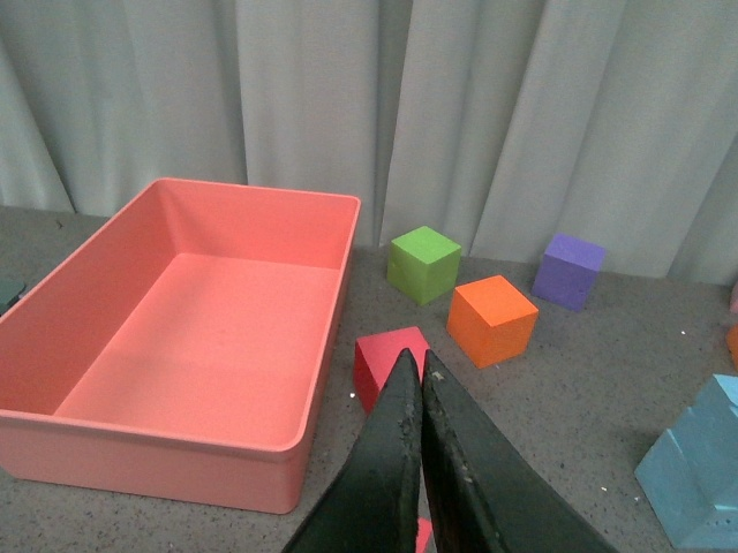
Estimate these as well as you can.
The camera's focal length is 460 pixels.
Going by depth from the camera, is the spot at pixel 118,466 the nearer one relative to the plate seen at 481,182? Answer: No plate in view
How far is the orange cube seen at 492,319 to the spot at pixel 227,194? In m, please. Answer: 0.336
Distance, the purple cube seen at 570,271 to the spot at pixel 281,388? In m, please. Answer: 0.353
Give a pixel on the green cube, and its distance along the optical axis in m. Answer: 424,264, 0.519 meters
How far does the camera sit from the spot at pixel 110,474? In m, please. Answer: 0.323
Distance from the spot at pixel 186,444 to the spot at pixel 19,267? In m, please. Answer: 0.465
